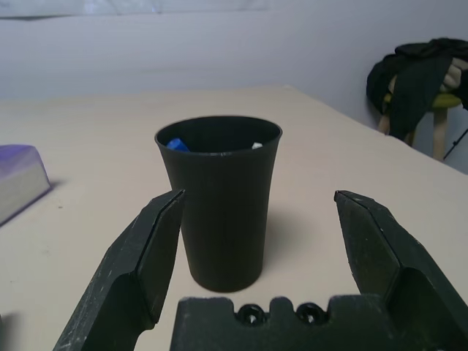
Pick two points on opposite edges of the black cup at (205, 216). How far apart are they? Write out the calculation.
Physical size ≈ 12.9 cm
Edges: (196, 281), (221, 116)
Apparent size = √((221 - 196)² + (281 - 116)²) = 167 px
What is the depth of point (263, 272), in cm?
23.0
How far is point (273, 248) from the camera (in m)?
0.256
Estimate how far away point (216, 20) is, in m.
1.236
